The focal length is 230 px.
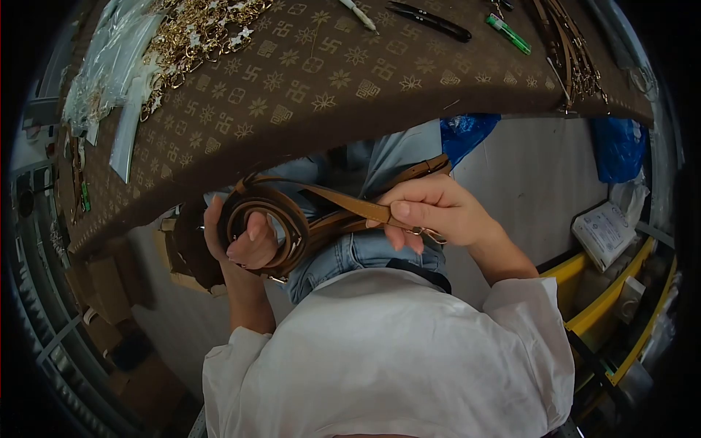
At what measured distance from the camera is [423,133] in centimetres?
37.8

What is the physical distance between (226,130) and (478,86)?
296 mm

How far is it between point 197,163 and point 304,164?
444mm

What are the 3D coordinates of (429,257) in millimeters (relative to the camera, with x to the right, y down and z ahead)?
(140, 66, 373)

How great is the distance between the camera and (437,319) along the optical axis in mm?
182

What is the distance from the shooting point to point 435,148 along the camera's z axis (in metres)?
0.394

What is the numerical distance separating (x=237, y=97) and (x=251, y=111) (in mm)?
30

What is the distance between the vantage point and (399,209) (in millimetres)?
181

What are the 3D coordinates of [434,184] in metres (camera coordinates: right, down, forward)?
(0.072, -0.031, 0.181)

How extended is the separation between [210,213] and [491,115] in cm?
93.0

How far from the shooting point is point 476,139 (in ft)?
2.426

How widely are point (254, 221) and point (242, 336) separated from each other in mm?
178

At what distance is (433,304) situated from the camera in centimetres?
19.5

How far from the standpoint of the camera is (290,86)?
203 mm

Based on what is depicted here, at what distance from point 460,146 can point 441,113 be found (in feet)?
2.129

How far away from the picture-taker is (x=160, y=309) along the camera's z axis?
1.052 metres

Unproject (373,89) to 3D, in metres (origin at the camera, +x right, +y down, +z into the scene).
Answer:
(0.024, -0.134, 0.202)

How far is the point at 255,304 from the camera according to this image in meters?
0.271
